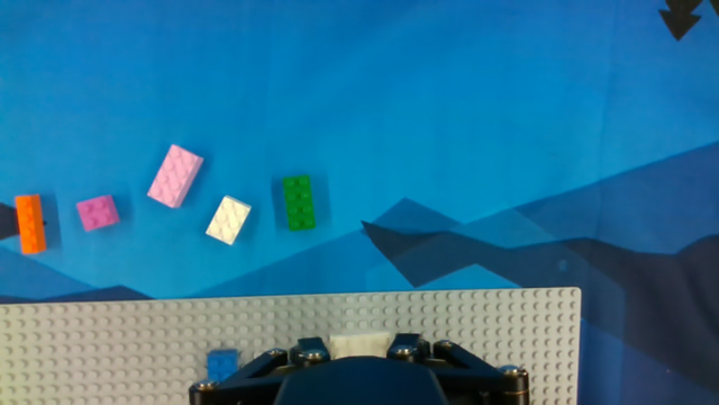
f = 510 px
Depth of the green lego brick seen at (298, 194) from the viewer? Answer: I'd say 29.5 cm.
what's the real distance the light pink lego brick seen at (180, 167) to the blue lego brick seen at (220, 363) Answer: Roughly 11.5 cm in a straight line.
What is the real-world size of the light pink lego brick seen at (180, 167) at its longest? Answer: Best guess, 3.3 cm.
